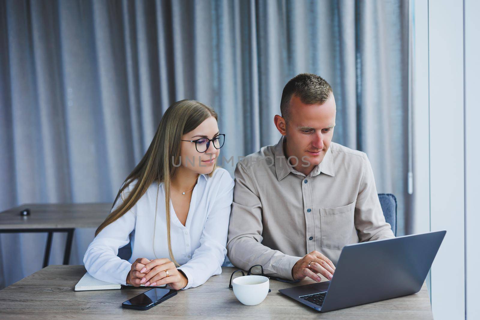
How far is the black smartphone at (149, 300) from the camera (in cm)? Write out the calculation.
Edges: (121, 306), (177, 291)
Actual size parallel to the image plane ≈ 15.8 cm
Apparent size = sqrt((177 - 121)^2 + (306 - 291)^2) = 58 px
Focal length ≈ 390 px
Distance from the camera = focal length * actual size / apparent size = 390 * 15.8 / 58 = 106.2 cm
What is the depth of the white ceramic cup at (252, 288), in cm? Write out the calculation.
Edges: (232, 289), (269, 289)
Actual size parallel to the image plane ≈ 9.5 cm
Apparent size = 269 - 232 = 37 px
Distance from the camera = focal length * actual size / apparent size = 390 * 9.5 / 37 = 100.1 cm
